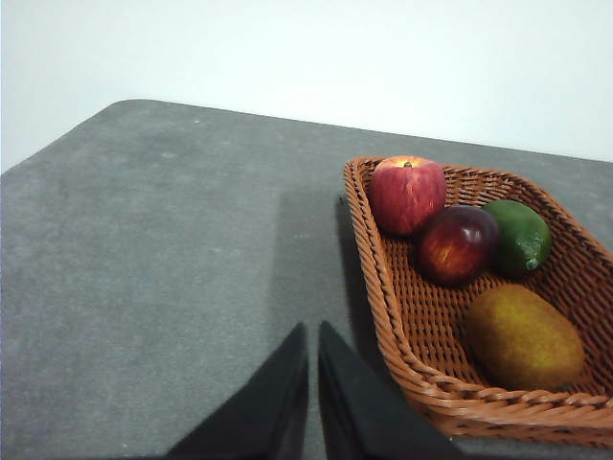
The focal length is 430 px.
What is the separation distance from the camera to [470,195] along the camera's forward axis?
447 millimetres

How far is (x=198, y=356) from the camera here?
0.267 m

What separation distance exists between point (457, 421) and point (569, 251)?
0.203 meters

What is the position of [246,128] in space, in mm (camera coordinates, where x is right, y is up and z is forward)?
(-99, 150, 643)

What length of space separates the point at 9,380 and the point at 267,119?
21.04 inches

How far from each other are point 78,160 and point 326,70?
37.9cm

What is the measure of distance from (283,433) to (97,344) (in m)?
0.223

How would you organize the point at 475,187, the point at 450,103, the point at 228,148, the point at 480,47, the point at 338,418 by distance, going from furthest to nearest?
the point at 450,103
the point at 480,47
the point at 228,148
the point at 475,187
the point at 338,418

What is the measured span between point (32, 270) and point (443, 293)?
30.6 cm

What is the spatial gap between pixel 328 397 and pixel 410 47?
0.652 m

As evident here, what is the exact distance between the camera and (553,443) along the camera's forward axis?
0.250 meters

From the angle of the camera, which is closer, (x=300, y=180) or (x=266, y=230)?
(x=266, y=230)

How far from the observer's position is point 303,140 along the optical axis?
0.631 m

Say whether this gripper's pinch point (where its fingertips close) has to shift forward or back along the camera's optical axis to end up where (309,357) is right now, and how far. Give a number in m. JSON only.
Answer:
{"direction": "forward", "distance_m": 0.155}

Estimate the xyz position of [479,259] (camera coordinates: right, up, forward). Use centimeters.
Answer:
(12.5, -2.2, 32.9)

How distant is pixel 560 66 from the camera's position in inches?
26.43

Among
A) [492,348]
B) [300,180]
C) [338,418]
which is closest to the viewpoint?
[338,418]

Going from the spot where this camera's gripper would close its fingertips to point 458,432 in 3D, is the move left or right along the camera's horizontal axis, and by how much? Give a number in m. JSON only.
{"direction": "right", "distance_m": 0.077}

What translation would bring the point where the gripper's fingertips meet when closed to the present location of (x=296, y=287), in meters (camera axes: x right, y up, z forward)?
(-0.015, -0.015, 0.214)

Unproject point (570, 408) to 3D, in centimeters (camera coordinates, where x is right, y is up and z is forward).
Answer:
(11.5, -8.0, 19.6)

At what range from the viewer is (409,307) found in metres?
0.322

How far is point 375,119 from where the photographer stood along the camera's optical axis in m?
0.715

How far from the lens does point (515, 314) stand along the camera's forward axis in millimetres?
262

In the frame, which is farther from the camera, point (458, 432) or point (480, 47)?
point (480, 47)

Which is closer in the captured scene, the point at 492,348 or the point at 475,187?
the point at 492,348

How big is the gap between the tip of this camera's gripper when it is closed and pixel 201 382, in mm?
155

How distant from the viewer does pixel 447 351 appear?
28.9cm
